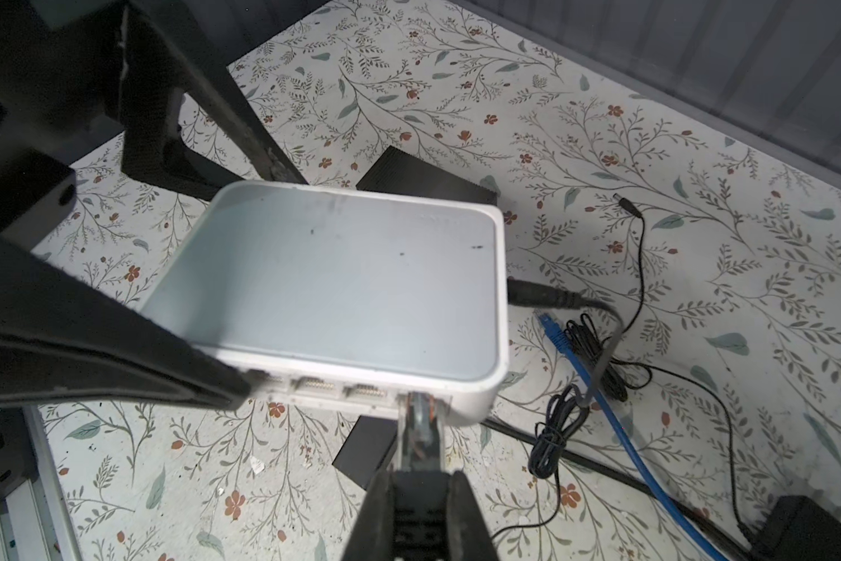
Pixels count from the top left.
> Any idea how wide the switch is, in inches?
roughly 2.8 inches
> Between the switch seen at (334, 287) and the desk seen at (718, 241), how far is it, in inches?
roughly 15.7 inches
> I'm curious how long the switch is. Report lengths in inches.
roughly 4.0 inches
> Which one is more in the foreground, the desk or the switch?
the switch
